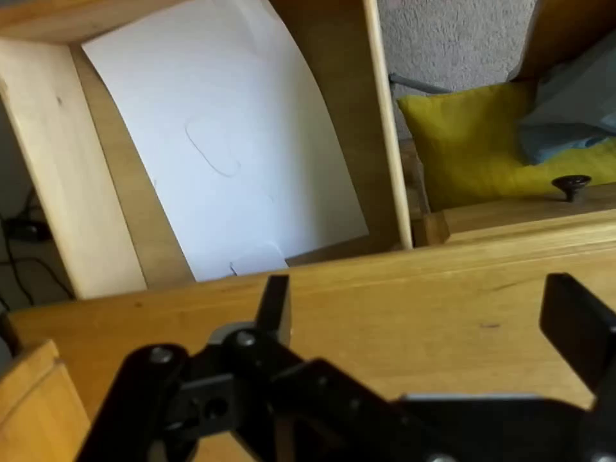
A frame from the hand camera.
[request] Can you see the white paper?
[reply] Yep
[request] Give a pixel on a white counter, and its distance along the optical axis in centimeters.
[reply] I can't tell, because I don't see any white counter.
